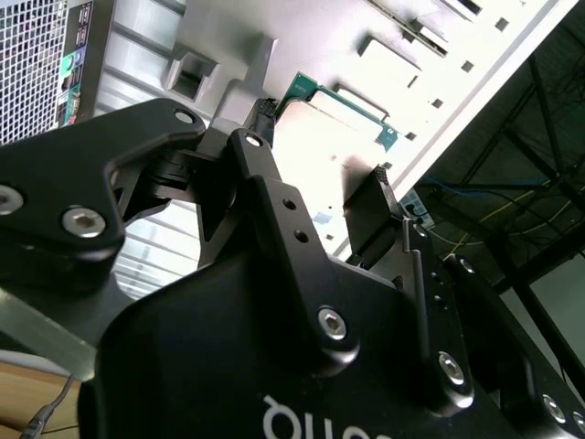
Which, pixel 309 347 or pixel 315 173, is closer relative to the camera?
pixel 309 347

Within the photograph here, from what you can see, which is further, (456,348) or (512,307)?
(512,307)

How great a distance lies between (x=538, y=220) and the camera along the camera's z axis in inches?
58.11

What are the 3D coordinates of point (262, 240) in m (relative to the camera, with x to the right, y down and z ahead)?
(-0.006, 0.005, 0.083)

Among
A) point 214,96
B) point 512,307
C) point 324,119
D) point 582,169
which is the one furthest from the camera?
point 512,307

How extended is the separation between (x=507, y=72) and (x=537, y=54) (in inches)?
39.30

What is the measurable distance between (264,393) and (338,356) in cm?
1.4

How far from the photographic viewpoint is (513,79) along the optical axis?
1.113 meters

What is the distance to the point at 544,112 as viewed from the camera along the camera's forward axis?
98.7cm

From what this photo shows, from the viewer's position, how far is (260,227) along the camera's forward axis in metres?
0.086

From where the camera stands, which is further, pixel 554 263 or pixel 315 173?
pixel 554 263

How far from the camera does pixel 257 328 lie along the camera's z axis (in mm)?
69

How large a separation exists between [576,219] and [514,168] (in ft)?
1.430

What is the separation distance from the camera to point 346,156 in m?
0.146

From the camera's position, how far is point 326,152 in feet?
0.473

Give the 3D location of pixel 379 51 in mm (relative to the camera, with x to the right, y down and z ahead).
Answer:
(75, -141, 305)

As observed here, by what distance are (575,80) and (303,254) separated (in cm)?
145.7

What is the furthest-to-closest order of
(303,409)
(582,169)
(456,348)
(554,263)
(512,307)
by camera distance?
(512,307), (582,169), (554,263), (456,348), (303,409)

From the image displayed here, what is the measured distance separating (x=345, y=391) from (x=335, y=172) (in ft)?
0.320

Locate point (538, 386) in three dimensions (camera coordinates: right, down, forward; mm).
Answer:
(63, 43, 91)

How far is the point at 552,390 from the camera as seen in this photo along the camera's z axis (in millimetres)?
93

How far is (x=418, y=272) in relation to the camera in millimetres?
101

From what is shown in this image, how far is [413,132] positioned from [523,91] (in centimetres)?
103.1
